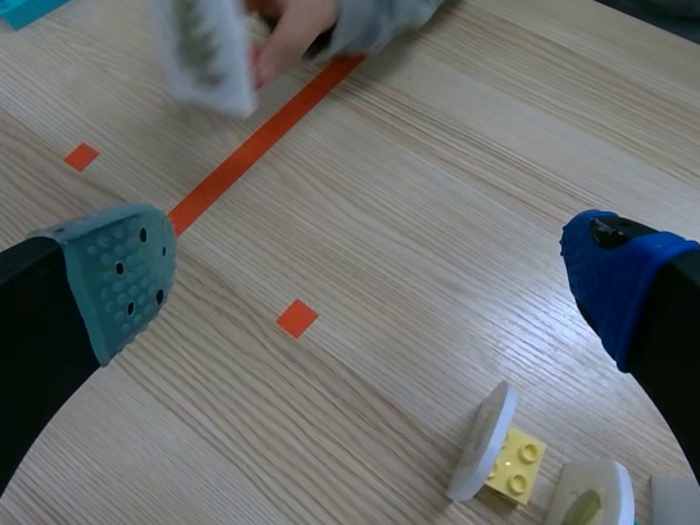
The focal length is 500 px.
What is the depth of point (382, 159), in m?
0.378
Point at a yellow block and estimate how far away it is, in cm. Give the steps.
Location: (514, 470)
Edges: (504, 495), (531, 438)
Size in the image = sqrt((531 - 504)^2 + (495 - 438)^2) = 63 px
Actual size: about 3.2 cm
Distance from the camera = focal length * actual size / size in the image = 500 * 3.2 / 63 = 25.4 cm
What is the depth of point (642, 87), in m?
0.416
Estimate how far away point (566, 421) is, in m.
0.291
